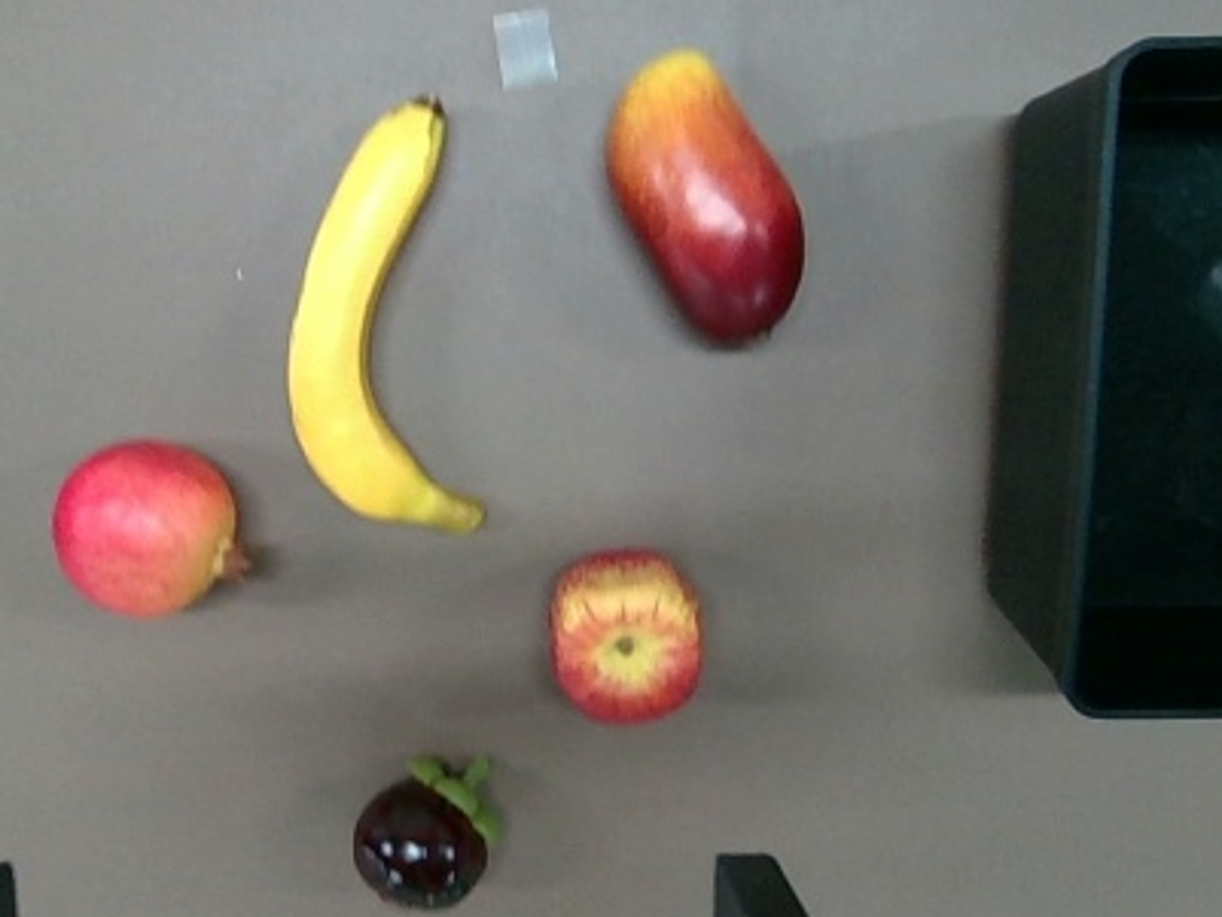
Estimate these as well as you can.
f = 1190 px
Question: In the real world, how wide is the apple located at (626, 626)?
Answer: The real-world width of the apple located at (626, 626) is close to 60 mm.

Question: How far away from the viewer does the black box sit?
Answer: The black box has a depth from the camera of 518 mm.

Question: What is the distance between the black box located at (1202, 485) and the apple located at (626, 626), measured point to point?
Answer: The distance from the black box located at (1202, 485) to the apple located at (626, 626) is 268 mm.

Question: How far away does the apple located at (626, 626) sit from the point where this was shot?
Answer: From where the picture was taken, the apple located at (626, 626) is about 487 mm away.

